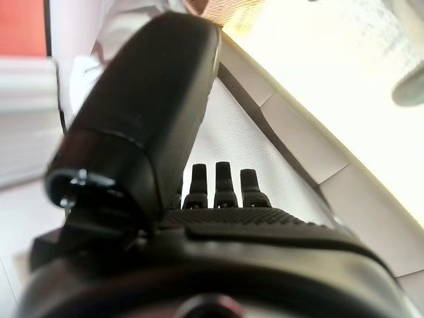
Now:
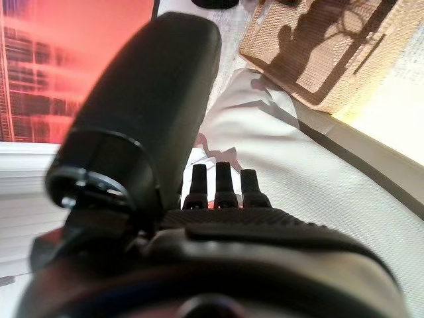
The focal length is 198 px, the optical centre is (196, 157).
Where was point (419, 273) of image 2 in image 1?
[231, 145]
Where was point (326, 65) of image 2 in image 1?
out of view
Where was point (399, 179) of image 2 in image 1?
[249, 86]
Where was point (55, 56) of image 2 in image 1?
out of view
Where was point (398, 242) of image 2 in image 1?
[226, 127]
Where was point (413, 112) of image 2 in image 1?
[294, 30]
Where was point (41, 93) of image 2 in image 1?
out of view
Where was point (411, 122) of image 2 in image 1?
[290, 39]
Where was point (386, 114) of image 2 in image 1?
[276, 32]
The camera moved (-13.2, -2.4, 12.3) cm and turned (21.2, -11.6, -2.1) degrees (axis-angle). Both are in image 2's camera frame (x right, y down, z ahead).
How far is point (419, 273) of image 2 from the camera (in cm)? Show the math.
In image 1: (231, 145)
Lens distortion: too large to triangulate
Depth: about 24.4 cm
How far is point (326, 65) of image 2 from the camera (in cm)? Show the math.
In image 1: out of view, so can't triangulate
Depth: about 50.7 cm
